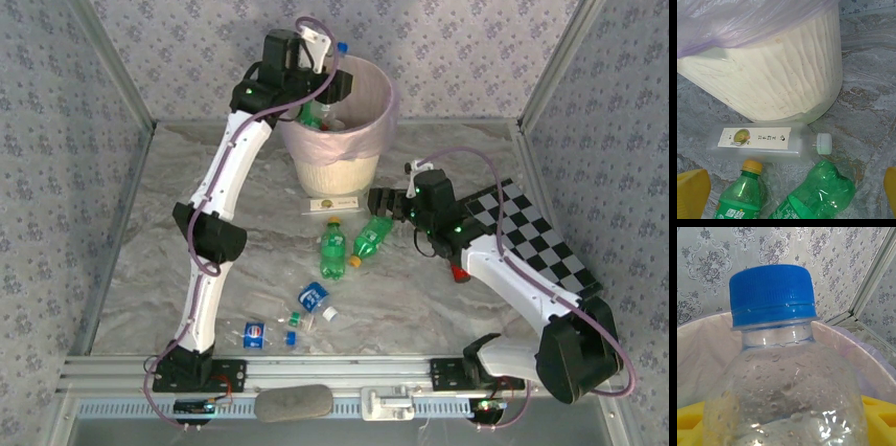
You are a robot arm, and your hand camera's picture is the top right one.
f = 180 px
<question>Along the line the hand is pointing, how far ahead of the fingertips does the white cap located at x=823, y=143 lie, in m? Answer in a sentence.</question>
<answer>To be level with the white cap located at x=823, y=143, the gripper must still advance 0.135 meters.</answer>
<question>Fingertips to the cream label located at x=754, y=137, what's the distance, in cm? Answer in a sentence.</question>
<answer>The gap between the jaw tips and the cream label located at x=754, y=137 is about 18.8 centimeters.</answer>
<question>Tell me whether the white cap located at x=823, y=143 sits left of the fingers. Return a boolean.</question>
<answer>false</answer>
